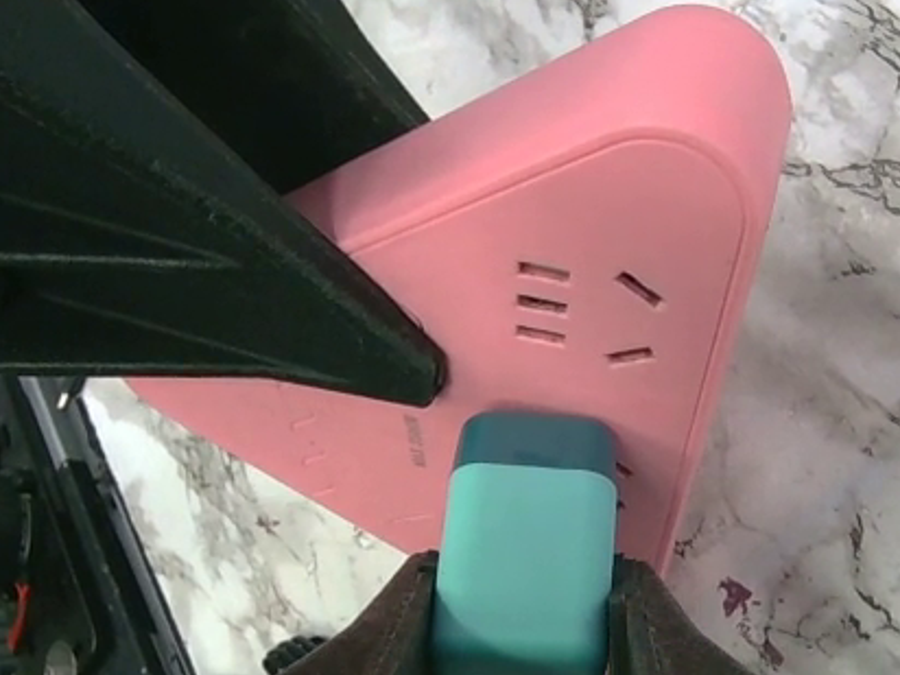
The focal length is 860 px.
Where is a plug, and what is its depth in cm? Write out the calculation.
Position in the image: (525, 593)
Endpoints: (436, 576), (611, 590)
Size in the image = √((611 - 436)² + (590 - 576)²) = 176 px
True size ≈ 2.5 cm
Depth = focal length · true size / size in the image = 860 · 2.5 / 176 = 12.2 cm
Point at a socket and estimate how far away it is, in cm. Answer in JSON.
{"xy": [593, 199], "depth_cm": 11.2}
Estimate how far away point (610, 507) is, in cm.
13.4
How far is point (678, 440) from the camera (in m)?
0.145
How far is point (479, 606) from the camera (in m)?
0.121
